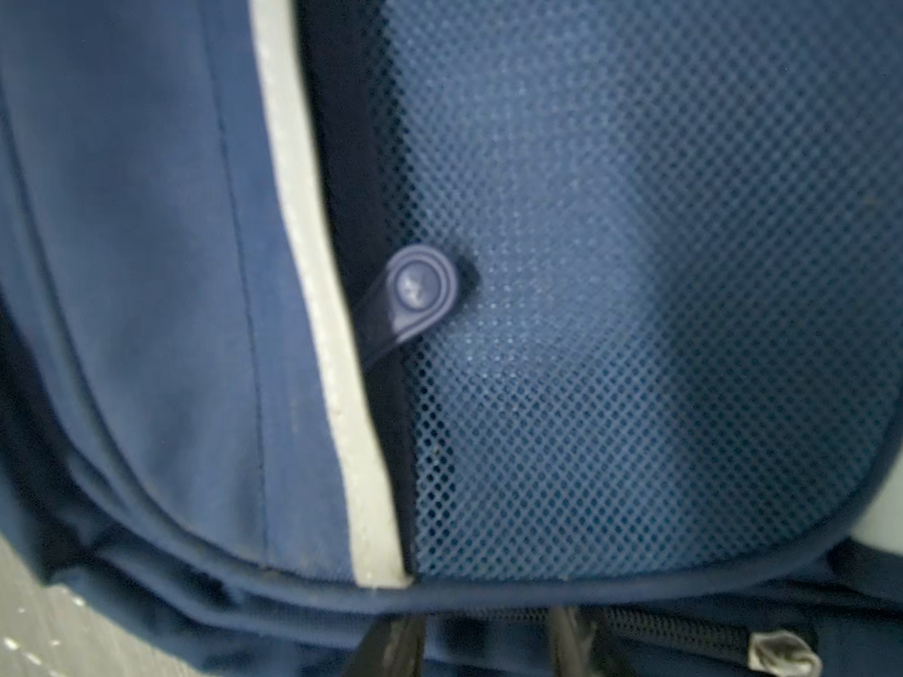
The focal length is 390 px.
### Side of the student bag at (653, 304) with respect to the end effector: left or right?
Right.

